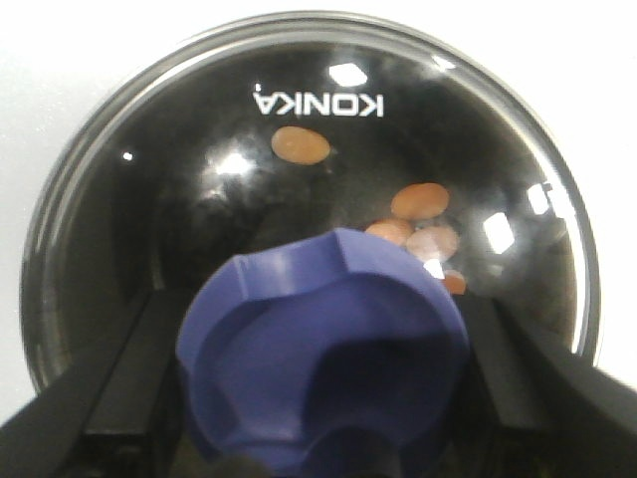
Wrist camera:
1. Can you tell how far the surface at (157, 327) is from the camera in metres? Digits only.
0.094
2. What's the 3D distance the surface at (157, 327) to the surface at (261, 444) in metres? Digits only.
0.029
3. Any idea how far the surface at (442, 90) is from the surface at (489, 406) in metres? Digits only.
0.105
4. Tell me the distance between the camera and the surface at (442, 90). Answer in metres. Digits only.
0.157
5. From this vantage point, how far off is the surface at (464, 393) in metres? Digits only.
0.090
